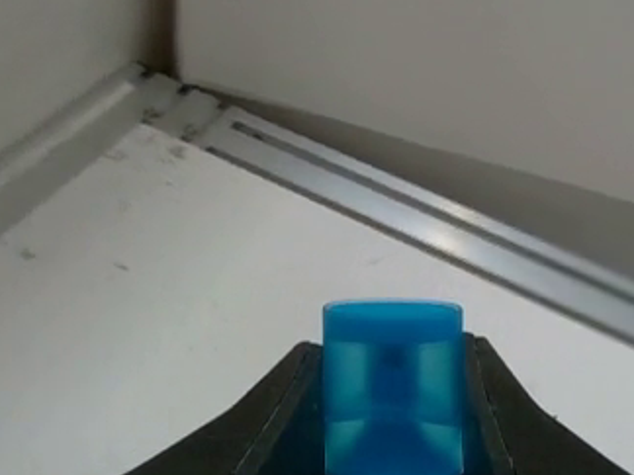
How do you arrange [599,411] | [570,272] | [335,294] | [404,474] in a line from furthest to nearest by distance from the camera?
1. [570,272]
2. [335,294]
3. [599,411]
4. [404,474]

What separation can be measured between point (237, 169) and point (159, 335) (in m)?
0.121

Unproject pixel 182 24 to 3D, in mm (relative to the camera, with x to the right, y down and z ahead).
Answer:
(-85, -137, 515)

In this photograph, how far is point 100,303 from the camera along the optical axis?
38.5cm

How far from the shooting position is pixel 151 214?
0.427m

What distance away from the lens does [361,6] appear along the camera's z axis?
1.463 ft

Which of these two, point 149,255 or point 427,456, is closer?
point 427,456

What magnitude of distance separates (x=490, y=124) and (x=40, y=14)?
0.831ft

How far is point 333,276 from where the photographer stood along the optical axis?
0.403 m

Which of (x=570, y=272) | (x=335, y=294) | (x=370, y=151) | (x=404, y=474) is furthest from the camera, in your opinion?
(x=370, y=151)

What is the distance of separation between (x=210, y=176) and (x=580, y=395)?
0.234 metres

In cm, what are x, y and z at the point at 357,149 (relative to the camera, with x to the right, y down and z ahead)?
(2.6, -5.6, 49.3)

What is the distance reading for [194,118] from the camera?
0.503 m

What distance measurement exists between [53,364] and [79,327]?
0.022m

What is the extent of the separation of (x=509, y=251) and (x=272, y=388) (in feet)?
1.100

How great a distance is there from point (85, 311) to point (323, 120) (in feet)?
0.643

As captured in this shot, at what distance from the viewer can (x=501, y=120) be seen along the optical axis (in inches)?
17.28

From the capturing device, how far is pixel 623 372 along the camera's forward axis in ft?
1.211

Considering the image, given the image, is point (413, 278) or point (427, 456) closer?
point (427, 456)

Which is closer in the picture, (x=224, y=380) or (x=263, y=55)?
(x=224, y=380)

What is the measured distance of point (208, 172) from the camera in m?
0.451

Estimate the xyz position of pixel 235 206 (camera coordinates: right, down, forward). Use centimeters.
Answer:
(-4.3, -1.7, 43.4)

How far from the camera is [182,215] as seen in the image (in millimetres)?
427
